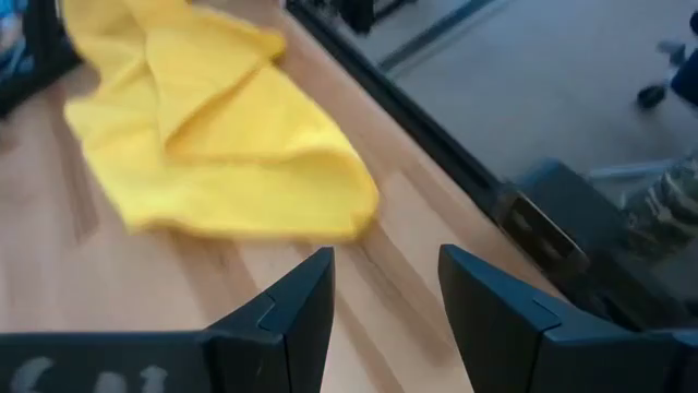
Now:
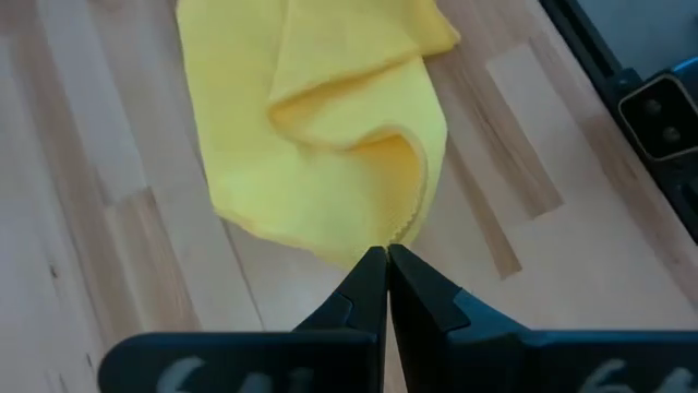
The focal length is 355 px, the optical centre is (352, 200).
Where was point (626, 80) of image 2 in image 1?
[502, 193]
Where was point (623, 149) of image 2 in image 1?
[522, 266]
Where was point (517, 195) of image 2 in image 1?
[416, 342]
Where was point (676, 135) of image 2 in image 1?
[554, 251]
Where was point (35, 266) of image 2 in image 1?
out of view
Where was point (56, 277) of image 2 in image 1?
out of view
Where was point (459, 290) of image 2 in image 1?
on the gripper
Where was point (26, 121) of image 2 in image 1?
out of view
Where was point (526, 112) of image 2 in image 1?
[410, 242]
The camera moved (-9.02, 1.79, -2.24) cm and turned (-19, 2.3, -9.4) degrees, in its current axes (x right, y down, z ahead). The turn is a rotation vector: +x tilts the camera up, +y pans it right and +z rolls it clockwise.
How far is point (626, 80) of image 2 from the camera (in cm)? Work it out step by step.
In image 1: (502, 193)
Lens distortion: small
With the camera's turn undone = (502, 193) rotated by (19, -2.3, 9.4) degrees = (502, 97)
Parallax in x = 502 - 626 = -124 px
Pixels from centre = 502 - 352 = 150 px
Depth = (focal length × move right - pixels from centre × move ahead) / parallax = (355 × (-9.02) - 150 × (-2.24)) / (-124) = (-3202.1 - (-336)) / (-124) = -2866.1 / (-124) = 23.1 cm
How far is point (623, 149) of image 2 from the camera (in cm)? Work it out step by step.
In image 1: (522, 266)
Lens distortion: small
With the camera's turn undone = (522, 266) rotated by (19, -2.3, 9.4) degrees = (499, 172)
Parallax in x = 499 - 623 = -124 px
Pixels from centre = 499 - 352 = 147 px
Depth = (focal length × move right - pixels from centre × move ahead) / parallax = (355 × (-9.02) - 147 × (-2.24)) / (-124) = (-3202.1 - (-329.28)) / (-124) = -2872.82 / (-124) = 23.2 cm
